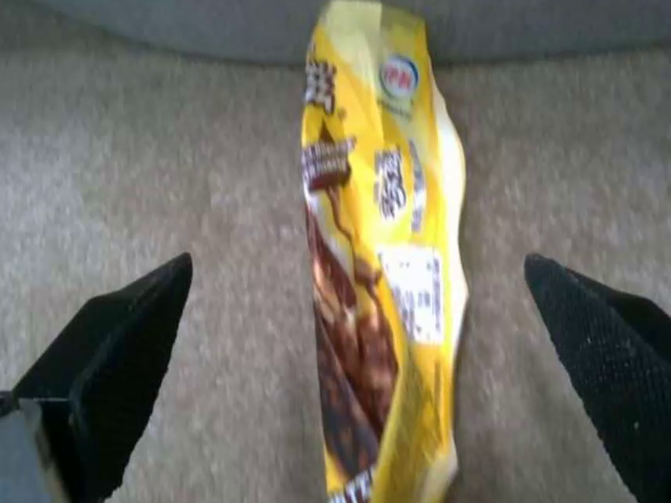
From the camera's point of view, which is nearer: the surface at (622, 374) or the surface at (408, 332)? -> The surface at (622, 374)
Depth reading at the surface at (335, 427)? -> 14.5 centimeters
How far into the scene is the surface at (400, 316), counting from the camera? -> 15.9 centimeters
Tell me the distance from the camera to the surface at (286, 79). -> 22.7 centimeters
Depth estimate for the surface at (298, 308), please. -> 18.8 centimeters
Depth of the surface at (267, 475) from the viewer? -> 16.8 centimeters
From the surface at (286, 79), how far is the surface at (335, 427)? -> 15.4 centimeters
